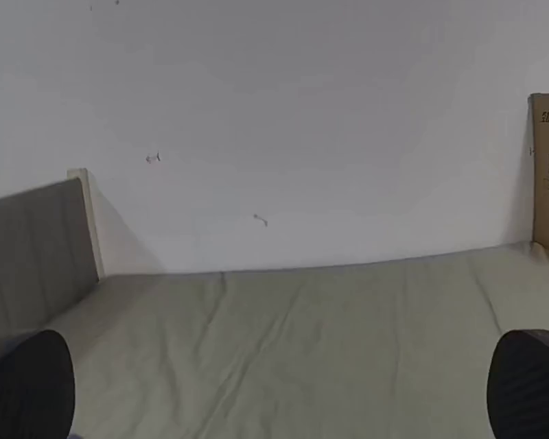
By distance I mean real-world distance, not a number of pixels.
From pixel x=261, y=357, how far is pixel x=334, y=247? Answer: 54.9 centimeters
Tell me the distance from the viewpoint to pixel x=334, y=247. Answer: 124.0 centimeters
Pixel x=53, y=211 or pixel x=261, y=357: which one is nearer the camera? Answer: pixel x=261, y=357
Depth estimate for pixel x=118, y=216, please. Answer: 127.1 centimeters
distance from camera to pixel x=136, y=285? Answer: 119.3 centimeters
